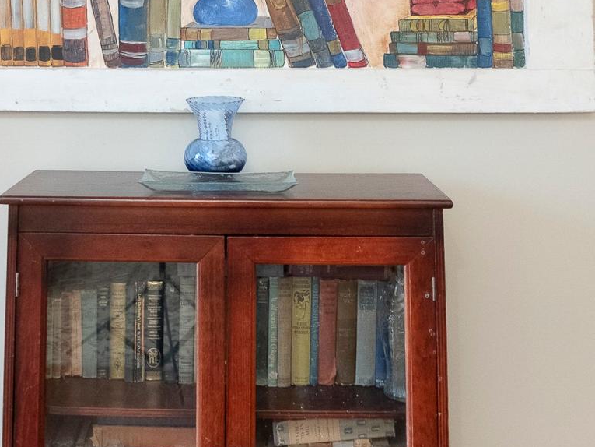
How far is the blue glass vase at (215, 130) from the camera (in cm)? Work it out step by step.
Endpoints: (216, 96), (216, 174)
Actual span ≈ 15.9 cm
Apparent span = 174 - 96 = 78 px
Focal length ≈ 890 px
Distance from the camera = focal length × actual span / apparent span = 890 × 15.9 / 78 = 181.4 cm
